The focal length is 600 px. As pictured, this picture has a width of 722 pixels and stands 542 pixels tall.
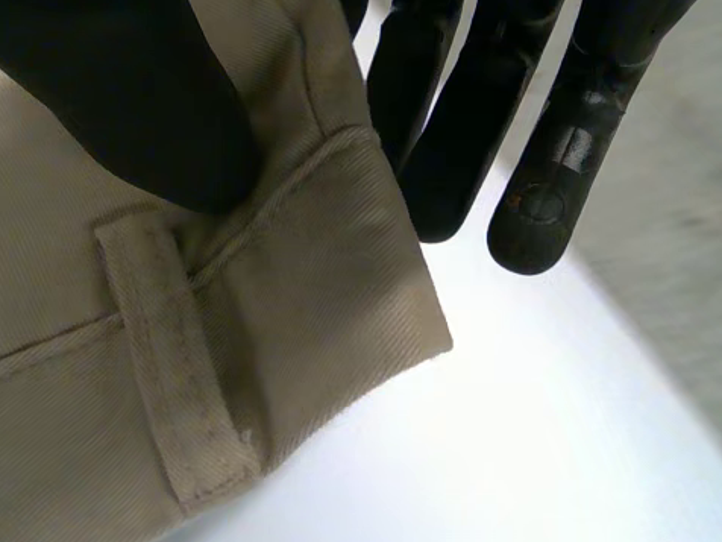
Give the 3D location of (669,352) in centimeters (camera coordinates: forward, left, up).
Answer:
(60.4, -30.8, -8.2)

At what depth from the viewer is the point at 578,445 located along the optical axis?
0.429 metres

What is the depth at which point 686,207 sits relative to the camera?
1.827 feet

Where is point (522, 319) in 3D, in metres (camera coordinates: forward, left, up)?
(0.457, -0.122, -0.037)

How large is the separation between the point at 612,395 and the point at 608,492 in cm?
8.8

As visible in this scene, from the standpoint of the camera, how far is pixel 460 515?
0.330m

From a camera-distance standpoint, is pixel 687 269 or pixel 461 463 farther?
pixel 687 269

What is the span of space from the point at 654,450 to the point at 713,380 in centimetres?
14.4

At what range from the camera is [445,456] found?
0.340m

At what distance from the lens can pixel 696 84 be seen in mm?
523

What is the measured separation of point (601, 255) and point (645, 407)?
15.8 centimetres

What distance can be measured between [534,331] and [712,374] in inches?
10.01

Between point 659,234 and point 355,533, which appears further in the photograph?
point 659,234

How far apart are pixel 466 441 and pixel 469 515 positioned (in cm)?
4.2

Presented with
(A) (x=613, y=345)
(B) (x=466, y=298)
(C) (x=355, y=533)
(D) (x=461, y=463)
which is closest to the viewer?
(C) (x=355, y=533)

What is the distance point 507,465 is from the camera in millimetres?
370

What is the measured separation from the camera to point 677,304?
1.924 ft

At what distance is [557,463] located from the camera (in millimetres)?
404

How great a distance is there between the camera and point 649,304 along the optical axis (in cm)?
59.9

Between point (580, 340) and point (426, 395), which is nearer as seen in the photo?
point (426, 395)

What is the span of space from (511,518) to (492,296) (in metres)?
0.155

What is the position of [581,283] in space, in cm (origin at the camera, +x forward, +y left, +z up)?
(56.2, -20.5, -1.1)

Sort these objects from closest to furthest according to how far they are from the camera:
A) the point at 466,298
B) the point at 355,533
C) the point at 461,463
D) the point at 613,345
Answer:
1. the point at 355,533
2. the point at 461,463
3. the point at 466,298
4. the point at 613,345
